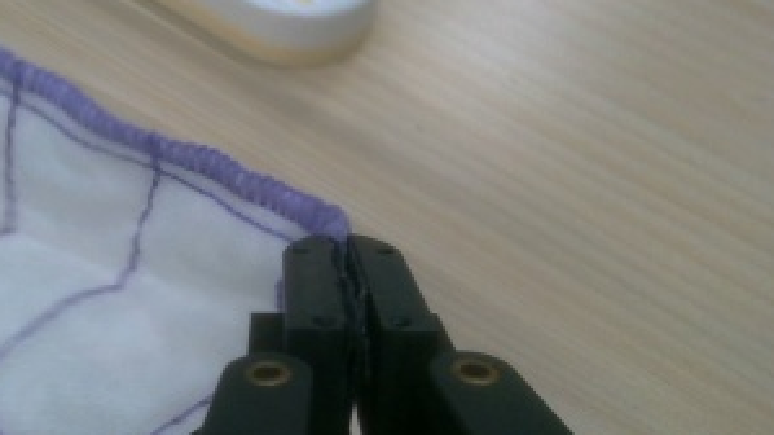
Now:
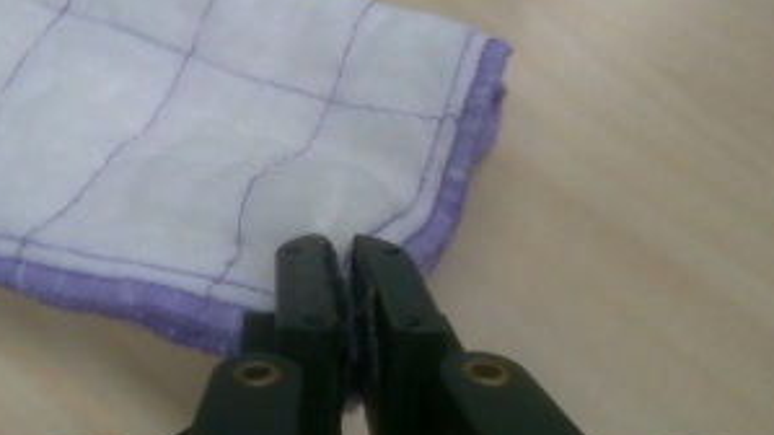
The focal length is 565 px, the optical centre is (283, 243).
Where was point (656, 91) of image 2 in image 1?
hidden
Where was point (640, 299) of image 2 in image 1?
out of view
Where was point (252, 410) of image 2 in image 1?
on the gripper
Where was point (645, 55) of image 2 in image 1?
hidden
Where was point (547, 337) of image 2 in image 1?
out of view
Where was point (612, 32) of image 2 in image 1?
hidden
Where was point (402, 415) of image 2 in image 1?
on the gripper
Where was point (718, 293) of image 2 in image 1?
out of view
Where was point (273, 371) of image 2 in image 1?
on the gripper
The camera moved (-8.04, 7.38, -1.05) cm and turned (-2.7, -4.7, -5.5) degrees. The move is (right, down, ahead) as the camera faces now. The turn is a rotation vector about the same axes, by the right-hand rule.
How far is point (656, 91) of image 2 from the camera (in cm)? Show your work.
In image 1: hidden, so can't triangulate
Depth by eye: about 18.1 cm
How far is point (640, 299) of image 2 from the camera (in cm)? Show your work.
In image 1: out of view, so can't triangulate
Depth by eye: about 15.1 cm
